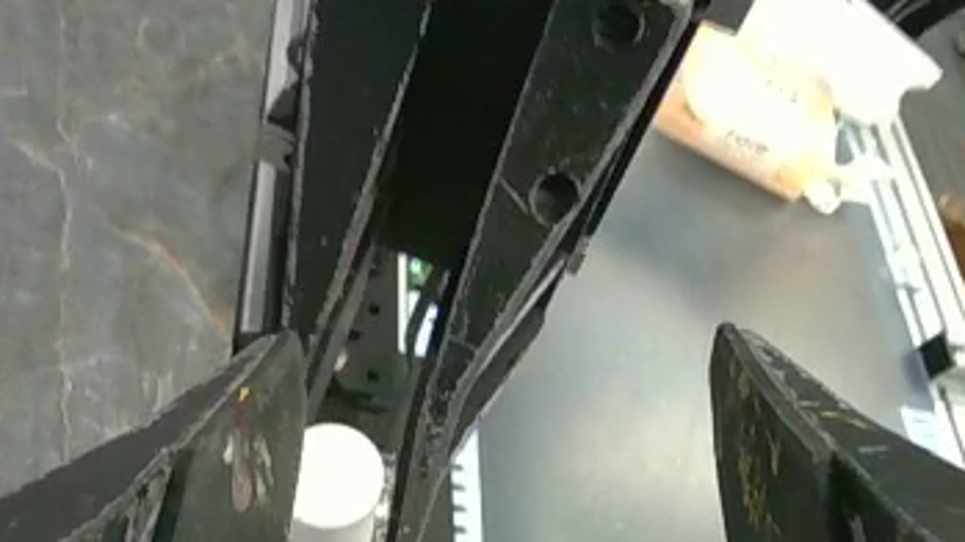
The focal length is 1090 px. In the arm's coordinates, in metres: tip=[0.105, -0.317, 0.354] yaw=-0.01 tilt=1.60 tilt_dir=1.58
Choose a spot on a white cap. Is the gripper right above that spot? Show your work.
White cap: pixel (341, 490)
Going straight down, the gripper lands at: (366, 513)
Gap right in the picture ≈ -0.011 m
Gap up in the picture ≈ -0.007 m, after correcting for the viewing angle (in raw pixels, the point is above the landing spot)
Picture right, in the arm's axes = (cos(yaw), sin(yaw)) = (cos(-0.01), sin(-0.01)) = (1.000, -0.010)
Picture up, in the arm's axes = (-sin(yaw), cos(yaw)) = (0.010, 1.000)
Move = gap right × picture right + gap up × picture up = -0.011 × (1.000, -0.010) + (-0.007) × (0.010, 1.000) = (-0.011, -0.007) m
New position = tip + move = (0.105, -0.317) + (-0.011, -0.007) = (0.094, -0.324) m
Length of the move = √((-0.011)² + (-0.007)²) = 0.013 m
Lined up (within 0.02 m)? 0.013 < 0.02, so yes
